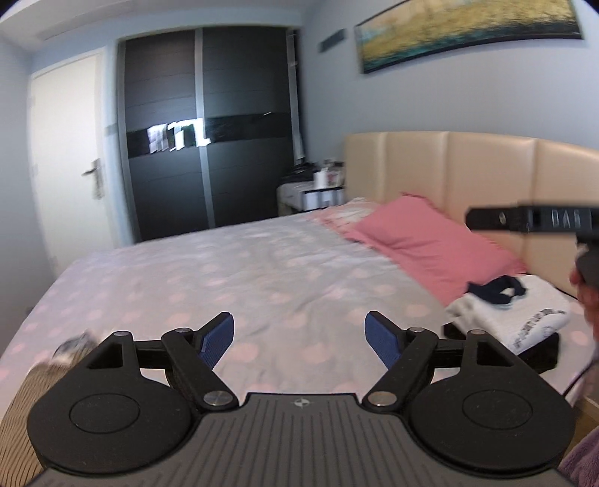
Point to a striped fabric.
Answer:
[26, 408]

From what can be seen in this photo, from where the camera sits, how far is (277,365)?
1.921 ft

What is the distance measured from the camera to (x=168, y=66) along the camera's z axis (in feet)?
6.34

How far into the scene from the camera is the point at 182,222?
244.2 centimetres

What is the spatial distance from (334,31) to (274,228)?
170.4cm

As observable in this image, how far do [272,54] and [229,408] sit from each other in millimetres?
2943

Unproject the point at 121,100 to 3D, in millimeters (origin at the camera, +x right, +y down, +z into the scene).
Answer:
(-1632, -1341, 1867)

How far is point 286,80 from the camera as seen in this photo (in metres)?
2.40

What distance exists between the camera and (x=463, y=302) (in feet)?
1.67

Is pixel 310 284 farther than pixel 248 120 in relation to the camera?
No

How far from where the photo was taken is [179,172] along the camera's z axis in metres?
2.30

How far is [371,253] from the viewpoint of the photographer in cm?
116.1

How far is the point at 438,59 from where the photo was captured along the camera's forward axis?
3.386 ft

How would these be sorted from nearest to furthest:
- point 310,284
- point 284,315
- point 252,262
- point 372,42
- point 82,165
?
point 284,315, point 310,284, point 252,262, point 372,42, point 82,165

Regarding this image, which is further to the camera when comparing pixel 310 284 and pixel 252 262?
pixel 252 262

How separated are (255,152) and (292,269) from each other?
1783 mm

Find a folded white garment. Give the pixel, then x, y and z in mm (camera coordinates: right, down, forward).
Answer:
(513, 314), at (435, 135, 445)

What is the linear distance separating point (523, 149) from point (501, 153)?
0.11m

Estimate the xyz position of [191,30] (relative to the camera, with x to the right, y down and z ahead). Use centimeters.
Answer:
(-103.4, -204.7, 187.3)
